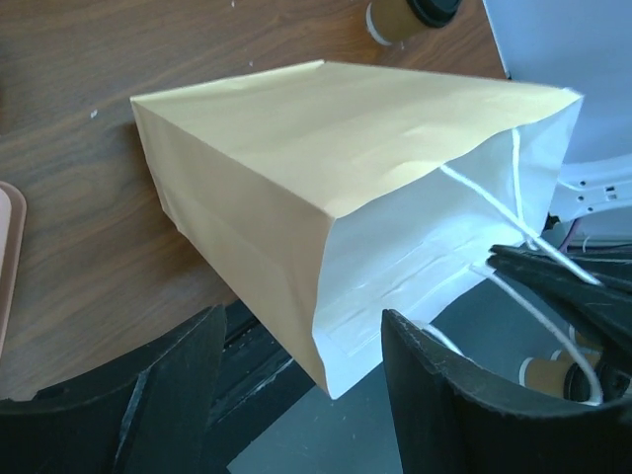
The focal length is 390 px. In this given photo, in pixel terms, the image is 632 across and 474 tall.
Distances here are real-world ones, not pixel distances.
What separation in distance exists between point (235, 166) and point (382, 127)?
0.283 ft

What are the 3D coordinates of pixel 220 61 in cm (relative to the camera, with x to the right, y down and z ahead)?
(-11.0, -19.3, 41.4)

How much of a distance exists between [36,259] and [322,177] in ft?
0.98

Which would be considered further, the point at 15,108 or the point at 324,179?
the point at 15,108

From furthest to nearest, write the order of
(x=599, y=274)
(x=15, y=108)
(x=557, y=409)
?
1. (x=15, y=108)
2. (x=599, y=274)
3. (x=557, y=409)

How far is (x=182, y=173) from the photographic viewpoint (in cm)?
27.5

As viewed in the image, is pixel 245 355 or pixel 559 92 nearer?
pixel 559 92

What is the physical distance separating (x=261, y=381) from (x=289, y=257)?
0.31 metres

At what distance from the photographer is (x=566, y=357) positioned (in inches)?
28.34

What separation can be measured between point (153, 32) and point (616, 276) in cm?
42.7

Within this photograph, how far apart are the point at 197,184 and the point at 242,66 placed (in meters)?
0.23

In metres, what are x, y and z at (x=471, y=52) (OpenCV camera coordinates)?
(0.249, -0.313, 0.638)

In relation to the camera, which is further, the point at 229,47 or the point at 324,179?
the point at 229,47

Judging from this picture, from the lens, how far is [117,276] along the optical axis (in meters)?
0.37

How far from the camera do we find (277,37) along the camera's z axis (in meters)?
0.45

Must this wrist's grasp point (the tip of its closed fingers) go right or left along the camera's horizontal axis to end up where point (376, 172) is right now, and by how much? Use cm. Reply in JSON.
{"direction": "right", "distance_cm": 3.3}

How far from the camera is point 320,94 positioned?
0.959 feet

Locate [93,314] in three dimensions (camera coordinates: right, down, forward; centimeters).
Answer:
(-21.4, 6.9, 35.6)

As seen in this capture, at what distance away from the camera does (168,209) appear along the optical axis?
349mm

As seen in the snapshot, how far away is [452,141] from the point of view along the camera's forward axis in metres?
0.20

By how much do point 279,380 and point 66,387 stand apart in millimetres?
409

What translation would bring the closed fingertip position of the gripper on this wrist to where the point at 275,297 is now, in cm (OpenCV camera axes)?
(-1.8, 0.7, 6.2)

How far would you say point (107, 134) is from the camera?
0.36m

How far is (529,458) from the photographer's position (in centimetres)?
4.1

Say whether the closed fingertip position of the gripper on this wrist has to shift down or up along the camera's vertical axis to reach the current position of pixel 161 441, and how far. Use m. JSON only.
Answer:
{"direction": "down", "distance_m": 0.017}

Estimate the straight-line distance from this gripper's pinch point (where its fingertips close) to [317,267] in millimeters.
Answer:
21

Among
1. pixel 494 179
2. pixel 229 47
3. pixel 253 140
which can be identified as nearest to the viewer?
pixel 253 140
